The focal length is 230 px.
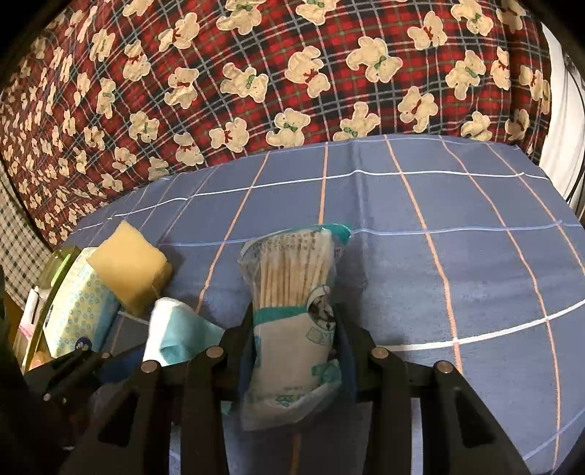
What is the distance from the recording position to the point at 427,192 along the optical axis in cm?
18.5

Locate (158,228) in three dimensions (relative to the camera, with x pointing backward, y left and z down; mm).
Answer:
(-257, 180, -30)

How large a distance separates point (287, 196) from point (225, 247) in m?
0.083

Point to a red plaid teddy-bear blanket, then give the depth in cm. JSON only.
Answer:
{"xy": [293, 73], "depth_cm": 23.6}

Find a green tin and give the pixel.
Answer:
[55,270]

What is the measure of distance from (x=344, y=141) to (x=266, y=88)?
0.138 m

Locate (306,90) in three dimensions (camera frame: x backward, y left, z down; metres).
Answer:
(-0.253, -0.016, -0.224)

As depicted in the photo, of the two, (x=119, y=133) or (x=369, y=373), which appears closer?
(x=369, y=373)

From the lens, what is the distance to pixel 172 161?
35.3 centimetres

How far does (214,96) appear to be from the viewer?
260 mm

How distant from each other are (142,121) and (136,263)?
0.982 ft

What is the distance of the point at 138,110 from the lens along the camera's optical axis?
9.96 inches

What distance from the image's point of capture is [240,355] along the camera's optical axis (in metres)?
0.076

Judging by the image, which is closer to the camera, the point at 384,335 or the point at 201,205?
the point at 384,335

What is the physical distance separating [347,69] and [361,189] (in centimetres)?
18.2

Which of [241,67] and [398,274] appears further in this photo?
[241,67]

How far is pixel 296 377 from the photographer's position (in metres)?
0.082

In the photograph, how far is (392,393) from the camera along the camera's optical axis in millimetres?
54

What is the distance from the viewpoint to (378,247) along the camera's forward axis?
15.6cm
